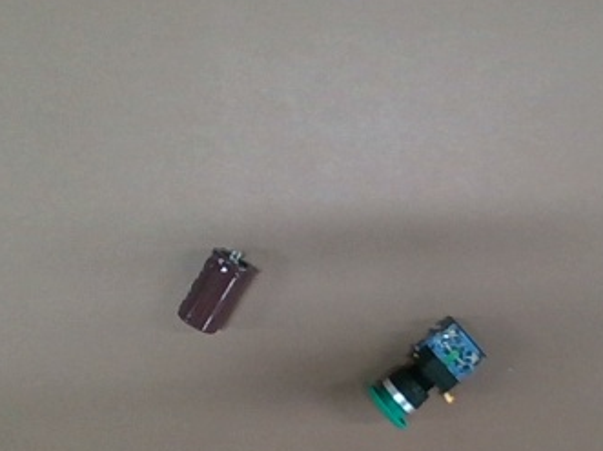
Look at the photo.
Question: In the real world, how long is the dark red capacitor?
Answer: 5.6 cm.

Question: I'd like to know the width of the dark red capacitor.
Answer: 3.1 cm.

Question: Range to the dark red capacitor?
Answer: 46.0 cm.

